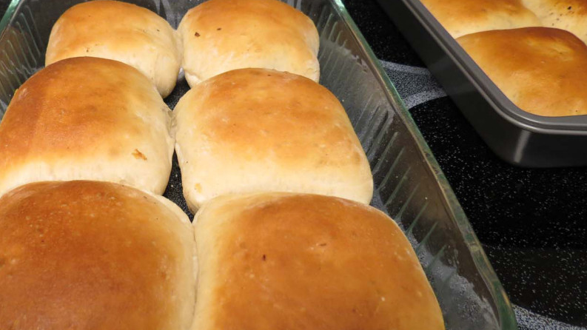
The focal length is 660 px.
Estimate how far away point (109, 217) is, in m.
0.260
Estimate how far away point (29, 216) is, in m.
0.258
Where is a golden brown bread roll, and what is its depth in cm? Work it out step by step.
Location: (306, 306)
Opposite edges: (198, 293), (443, 325)
Span in the image = √((443 − 198)² + (325 − 293)²) = 247 px
Actual span ≈ 8.9 cm
Distance from the camera = focal length × actual span ÷ span in the image = 660 × 8.9 ÷ 247 = 23.8 cm
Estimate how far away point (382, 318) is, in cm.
23.5
